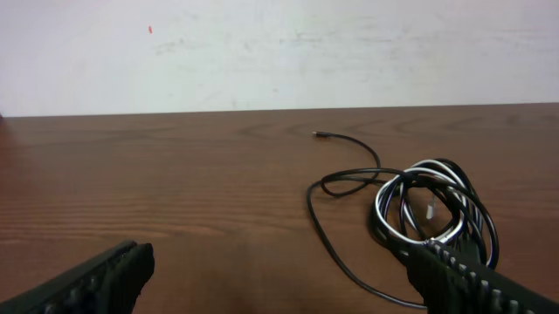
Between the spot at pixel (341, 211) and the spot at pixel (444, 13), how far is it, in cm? 43.5 cm
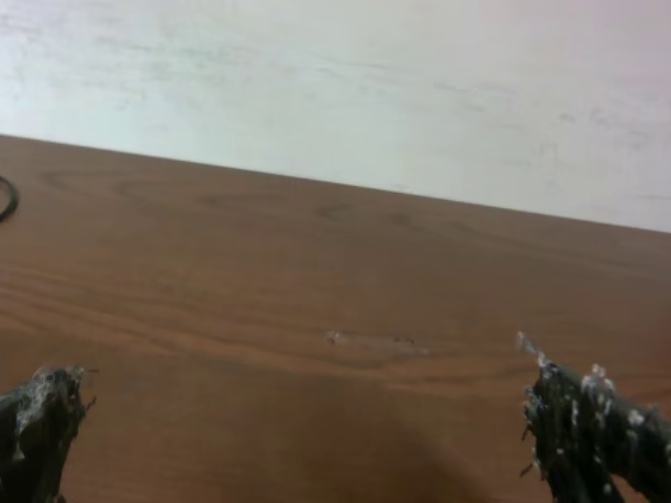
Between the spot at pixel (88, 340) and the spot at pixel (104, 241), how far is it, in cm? 13.3 cm
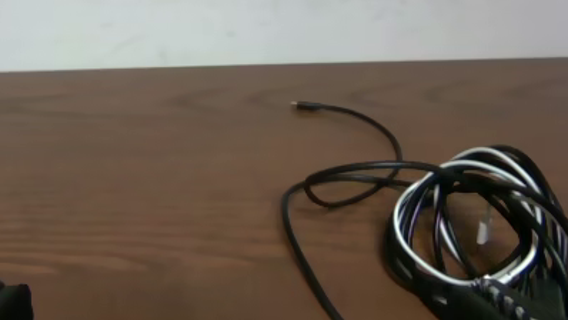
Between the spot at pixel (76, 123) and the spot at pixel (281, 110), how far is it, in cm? 21.9 cm
